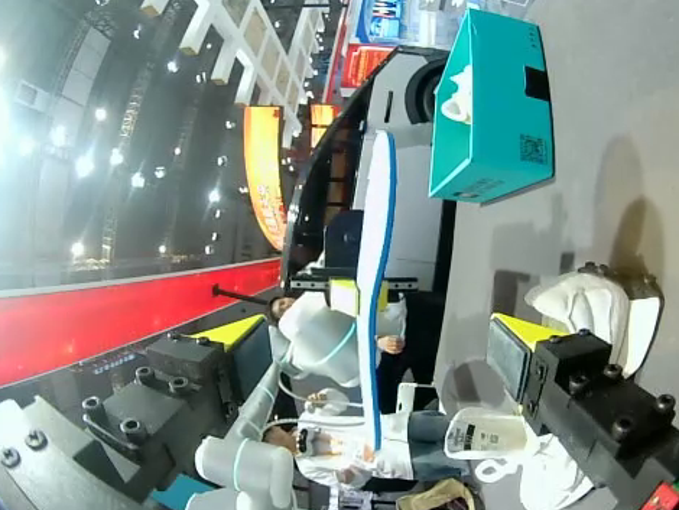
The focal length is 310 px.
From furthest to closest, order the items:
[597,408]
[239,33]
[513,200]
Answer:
1. [239,33]
2. [513,200]
3. [597,408]

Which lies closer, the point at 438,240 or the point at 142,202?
the point at 438,240

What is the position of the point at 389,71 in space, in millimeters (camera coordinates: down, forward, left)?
(-1803, 2609, -457)

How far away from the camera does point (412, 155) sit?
2.645m

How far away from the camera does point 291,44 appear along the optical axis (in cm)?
620.9

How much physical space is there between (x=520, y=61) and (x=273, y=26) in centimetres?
786.6

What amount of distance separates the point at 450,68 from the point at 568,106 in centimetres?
35.5

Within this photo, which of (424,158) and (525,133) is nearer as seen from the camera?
(525,133)

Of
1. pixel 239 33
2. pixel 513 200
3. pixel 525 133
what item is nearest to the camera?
pixel 525 133

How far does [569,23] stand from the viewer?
25.0 centimetres

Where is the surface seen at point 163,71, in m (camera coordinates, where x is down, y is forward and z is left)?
(-3.125, 4.186, 3.362)

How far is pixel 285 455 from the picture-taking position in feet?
1.620

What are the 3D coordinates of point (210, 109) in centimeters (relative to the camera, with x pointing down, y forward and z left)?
(-292.4, 552.3, 282.4)

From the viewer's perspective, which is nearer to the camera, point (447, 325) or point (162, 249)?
point (447, 325)

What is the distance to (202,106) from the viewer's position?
17.472ft

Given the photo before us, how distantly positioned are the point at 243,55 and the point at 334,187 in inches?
201.31

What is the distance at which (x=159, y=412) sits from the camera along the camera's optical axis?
2.22 inches

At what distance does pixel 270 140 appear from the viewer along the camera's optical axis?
6.129 m

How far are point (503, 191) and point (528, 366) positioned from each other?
0.544 meters

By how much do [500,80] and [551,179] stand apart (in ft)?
0.572

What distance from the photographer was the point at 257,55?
5874 millimetres

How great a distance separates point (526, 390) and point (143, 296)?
613.3 cm

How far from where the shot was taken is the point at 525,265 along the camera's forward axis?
0.454m
